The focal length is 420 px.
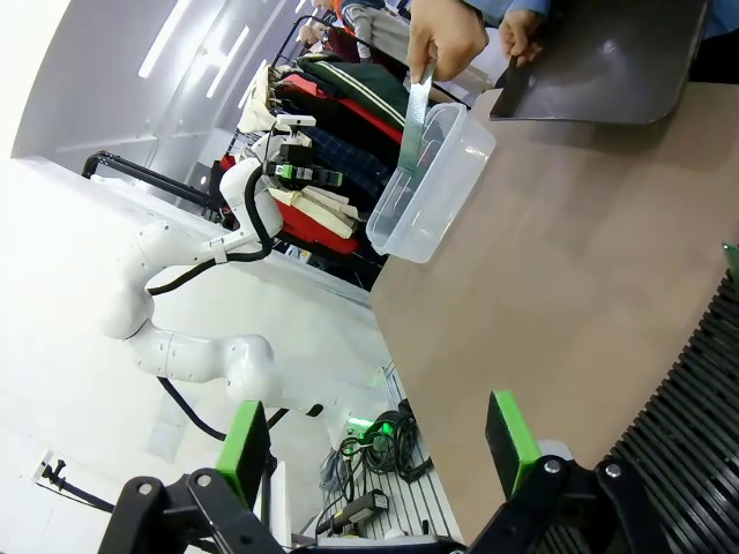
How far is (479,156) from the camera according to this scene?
29.05 inches

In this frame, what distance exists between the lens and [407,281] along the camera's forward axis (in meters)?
0.881

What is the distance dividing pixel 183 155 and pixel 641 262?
221.88 inches

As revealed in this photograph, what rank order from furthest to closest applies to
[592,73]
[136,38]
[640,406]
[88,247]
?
[136,38]
[88,247]
[592,73]
[640,406]

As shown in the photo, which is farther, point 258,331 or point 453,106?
point 258,331

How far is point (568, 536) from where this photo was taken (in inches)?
10.93

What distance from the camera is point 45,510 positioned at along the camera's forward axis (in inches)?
68.01

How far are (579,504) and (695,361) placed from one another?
0.254 meters

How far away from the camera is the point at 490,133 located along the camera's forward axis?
0.738 metres

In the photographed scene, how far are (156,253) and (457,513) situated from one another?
0.764 metres

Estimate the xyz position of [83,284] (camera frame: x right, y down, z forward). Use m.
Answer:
(-1.449, -0.010, 1.762)

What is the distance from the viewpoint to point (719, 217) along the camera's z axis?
27.7 cm

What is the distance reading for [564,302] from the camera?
0.440 m

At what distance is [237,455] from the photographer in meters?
0.106

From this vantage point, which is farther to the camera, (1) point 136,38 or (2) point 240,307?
(1) point 136,38

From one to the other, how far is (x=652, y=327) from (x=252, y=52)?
6.362 metres

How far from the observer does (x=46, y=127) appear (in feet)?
5.633

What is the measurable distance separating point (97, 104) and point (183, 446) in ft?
7.517

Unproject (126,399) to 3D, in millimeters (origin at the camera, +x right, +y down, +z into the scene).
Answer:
(-1377, 640, 2015)

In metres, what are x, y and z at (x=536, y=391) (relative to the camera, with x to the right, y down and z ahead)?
(0.182, 0.116, 0.424)

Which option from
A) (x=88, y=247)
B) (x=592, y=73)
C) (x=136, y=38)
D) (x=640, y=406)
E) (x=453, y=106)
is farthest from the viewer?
(x=136, y=38)

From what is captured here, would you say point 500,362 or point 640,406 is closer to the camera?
point 640,406

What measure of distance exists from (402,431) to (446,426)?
0.351 meters
